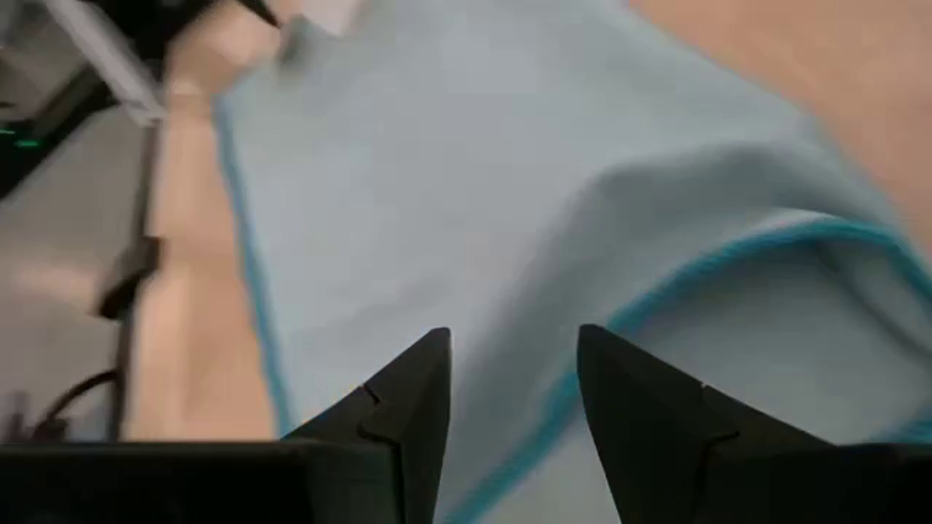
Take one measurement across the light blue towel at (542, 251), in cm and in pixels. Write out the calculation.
True size ≈ 22.8 cm
Opposite edges: (256, 310), (869, 184)
Apparent size = √((869 - 256)² + (310 - 184)²) = 626 px
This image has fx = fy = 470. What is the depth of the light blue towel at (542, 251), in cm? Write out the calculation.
Distance from the camera = focal length × true size / apparent size = 470 × 22.8 / 626 = 17.1 cm
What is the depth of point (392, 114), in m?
0.225
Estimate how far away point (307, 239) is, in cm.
22.1
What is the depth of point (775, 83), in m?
0.139
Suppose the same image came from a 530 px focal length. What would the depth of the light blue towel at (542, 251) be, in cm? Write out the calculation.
Distance from the camera = focal length × true size / apparent size = 530 × 22.8 / 626 = 19.3 cm
